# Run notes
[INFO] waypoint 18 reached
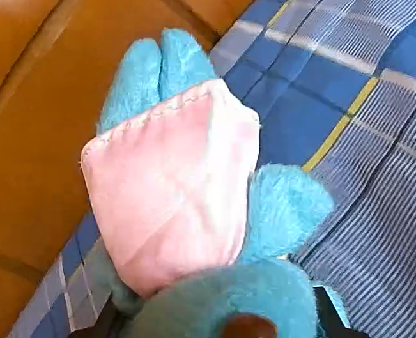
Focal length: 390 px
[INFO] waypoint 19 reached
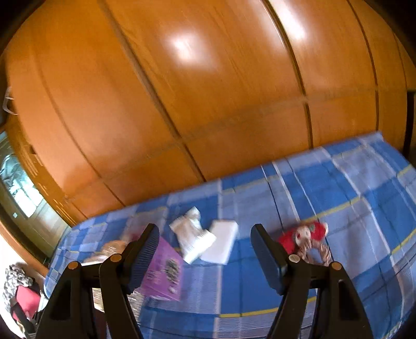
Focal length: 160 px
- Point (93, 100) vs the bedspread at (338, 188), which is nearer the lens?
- The bedspread at (338, 188)
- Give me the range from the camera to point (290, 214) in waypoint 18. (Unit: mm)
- 109 mm
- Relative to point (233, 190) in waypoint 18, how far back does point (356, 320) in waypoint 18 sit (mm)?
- 70 mm
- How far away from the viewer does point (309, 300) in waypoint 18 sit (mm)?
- 93 mm
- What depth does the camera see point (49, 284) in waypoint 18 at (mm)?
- 438 mm
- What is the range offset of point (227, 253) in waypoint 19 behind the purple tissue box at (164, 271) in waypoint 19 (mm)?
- 43 mm
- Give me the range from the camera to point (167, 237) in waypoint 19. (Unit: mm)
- 390 mm
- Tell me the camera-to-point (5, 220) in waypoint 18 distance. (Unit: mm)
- 432 mm
